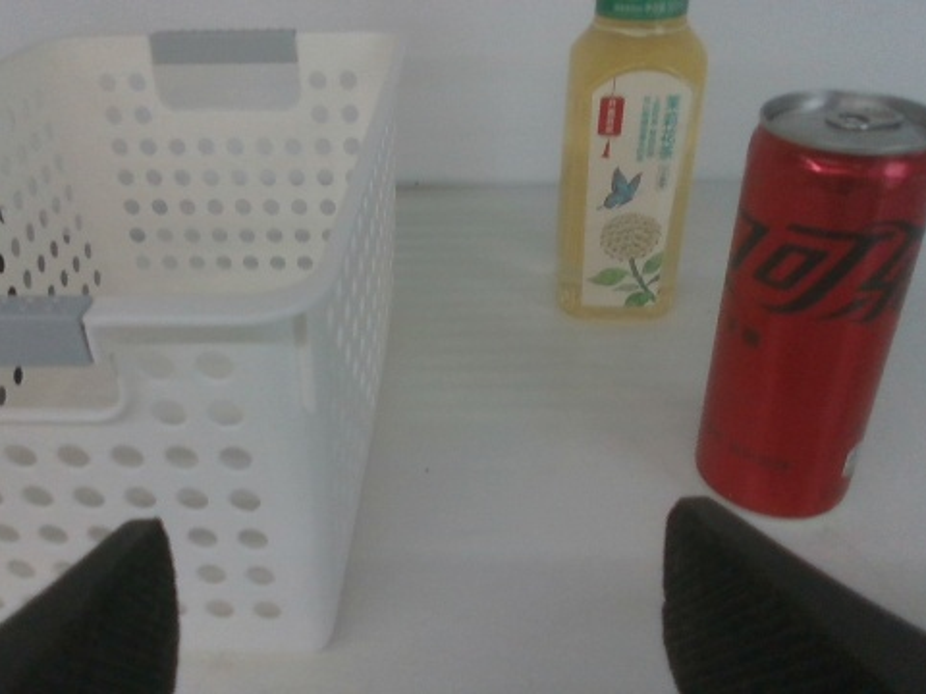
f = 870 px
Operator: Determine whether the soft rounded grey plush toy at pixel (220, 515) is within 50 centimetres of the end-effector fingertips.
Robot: I can't see the soft rounded grey plush toy here.
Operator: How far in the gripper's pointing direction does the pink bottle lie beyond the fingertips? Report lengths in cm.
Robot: No pink bottle in view, so I can't say.
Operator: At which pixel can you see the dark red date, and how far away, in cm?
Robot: This image doesn't seem to have a dark red date in it.
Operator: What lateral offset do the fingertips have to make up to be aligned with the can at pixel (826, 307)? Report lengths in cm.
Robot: It comes to 13.1 centimetres right.
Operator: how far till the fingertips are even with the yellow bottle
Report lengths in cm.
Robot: 31.6 centimetres in the pointing direction.
